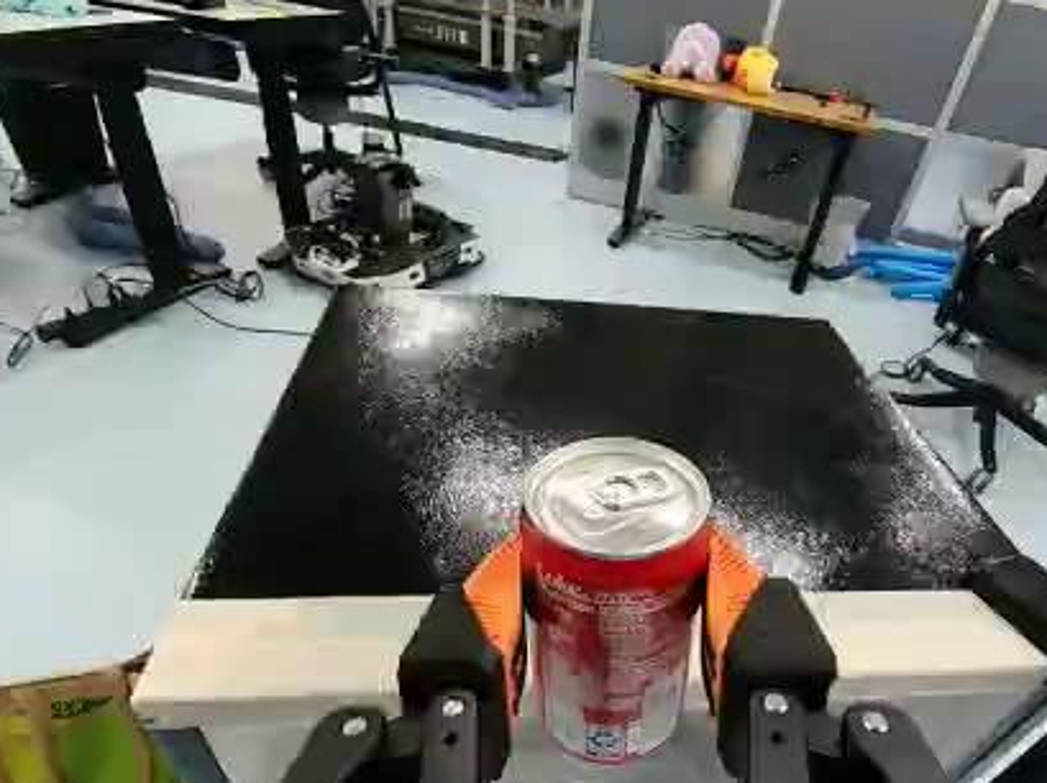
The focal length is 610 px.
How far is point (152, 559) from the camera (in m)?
1.206
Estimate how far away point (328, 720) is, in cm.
12.4
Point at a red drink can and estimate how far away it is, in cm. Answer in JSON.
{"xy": [615, 507], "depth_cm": 17.5}
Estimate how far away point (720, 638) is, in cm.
14.6
